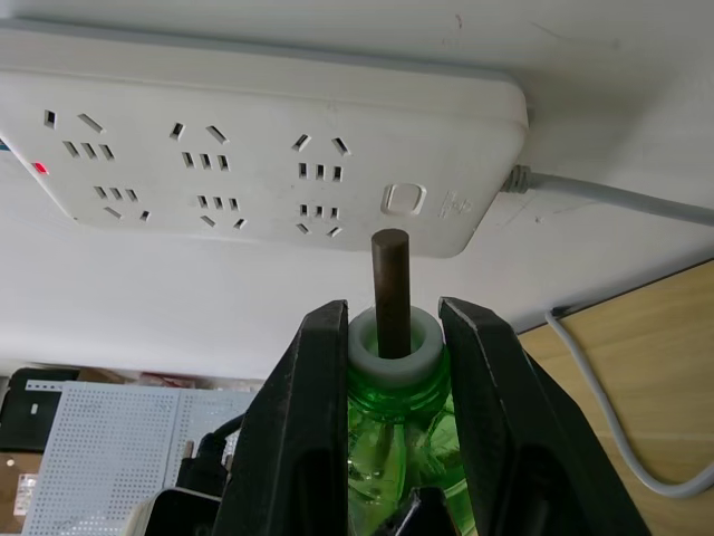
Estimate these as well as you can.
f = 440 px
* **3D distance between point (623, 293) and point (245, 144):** 12 inches
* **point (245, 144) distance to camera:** 6 inches
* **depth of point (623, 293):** 13 inches
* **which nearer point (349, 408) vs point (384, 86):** point (349, 408)
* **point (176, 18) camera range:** 5 inches
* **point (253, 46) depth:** 5 inches
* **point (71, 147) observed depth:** 6 inches
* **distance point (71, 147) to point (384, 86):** 4 inches
